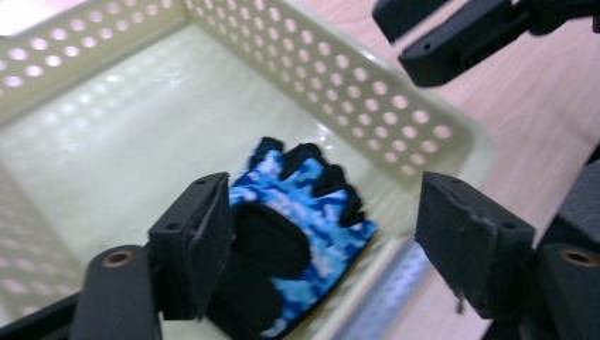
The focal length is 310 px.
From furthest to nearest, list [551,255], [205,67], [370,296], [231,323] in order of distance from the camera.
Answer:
[205,67], [231,323], [370,296], [551,255]

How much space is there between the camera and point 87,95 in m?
0.248

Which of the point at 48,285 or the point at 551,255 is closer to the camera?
the point at 551,255

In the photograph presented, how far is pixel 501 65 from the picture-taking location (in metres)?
0.305

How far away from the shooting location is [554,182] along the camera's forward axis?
250 millimetres

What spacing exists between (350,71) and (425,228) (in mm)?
132

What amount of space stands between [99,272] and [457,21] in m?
0.143

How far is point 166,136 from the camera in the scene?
239 millimetres

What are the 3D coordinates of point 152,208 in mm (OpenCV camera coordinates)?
(-103, 27, 212)

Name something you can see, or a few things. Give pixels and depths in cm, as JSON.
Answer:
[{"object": "blue camouflage glove", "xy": [297, 227], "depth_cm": 18.8}]

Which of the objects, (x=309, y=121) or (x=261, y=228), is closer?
(x=261, y=228)

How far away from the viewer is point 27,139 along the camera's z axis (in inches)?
8.87

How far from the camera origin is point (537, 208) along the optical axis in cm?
23.8

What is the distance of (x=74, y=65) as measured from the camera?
0.810ft

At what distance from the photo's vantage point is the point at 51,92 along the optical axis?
24.3 centimetres

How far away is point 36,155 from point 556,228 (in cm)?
51.4

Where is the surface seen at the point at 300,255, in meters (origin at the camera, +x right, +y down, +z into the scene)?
(0.000, 0.050, 0.182)

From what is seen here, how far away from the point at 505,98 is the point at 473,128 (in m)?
0.166
